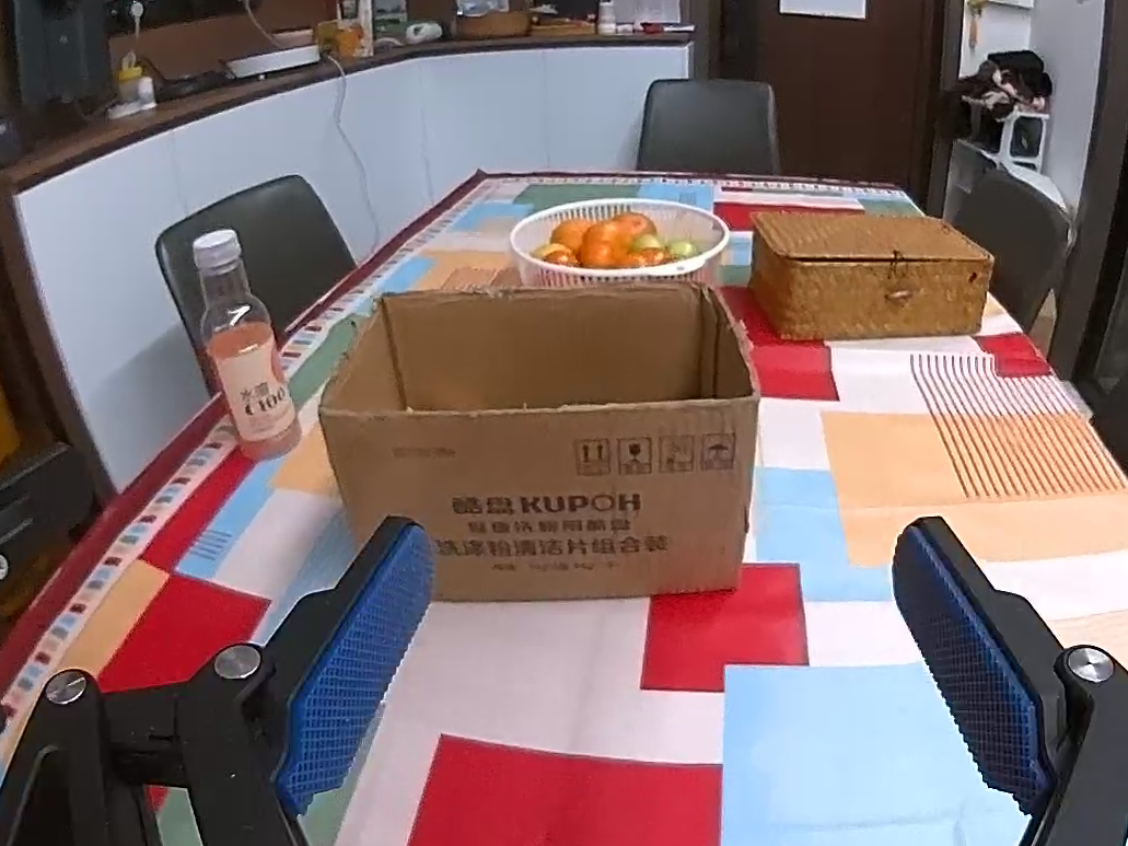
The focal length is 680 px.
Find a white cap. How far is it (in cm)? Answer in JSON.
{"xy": [218, 248], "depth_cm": 43.8}
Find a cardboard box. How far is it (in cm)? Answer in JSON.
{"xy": [571, 441], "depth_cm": 33.4}
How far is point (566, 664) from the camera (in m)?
0.356
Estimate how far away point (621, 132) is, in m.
2.113
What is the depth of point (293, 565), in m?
0.407
